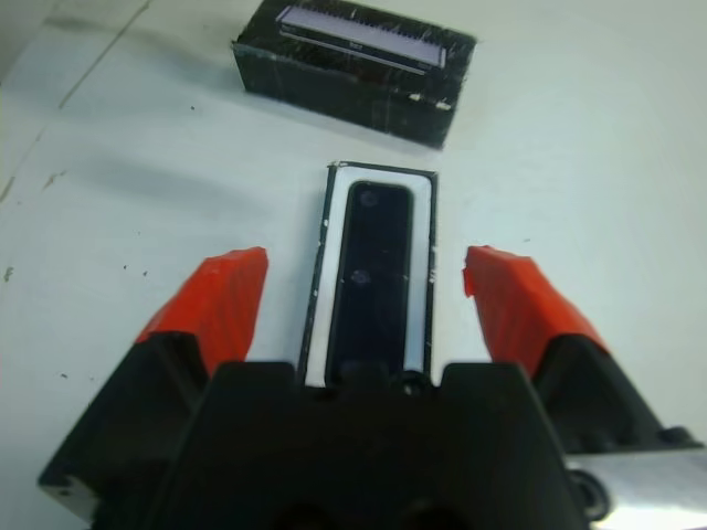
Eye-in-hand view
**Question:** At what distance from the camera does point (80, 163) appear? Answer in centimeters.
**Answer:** 16.2

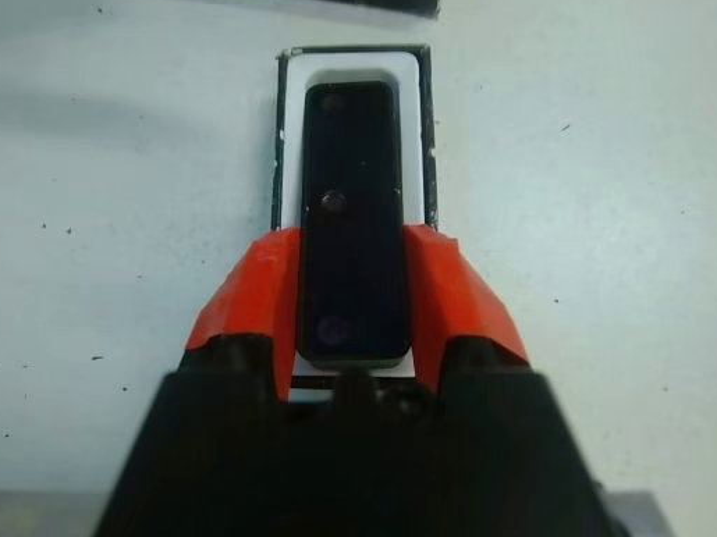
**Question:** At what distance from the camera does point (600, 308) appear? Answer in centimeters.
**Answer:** 13.3

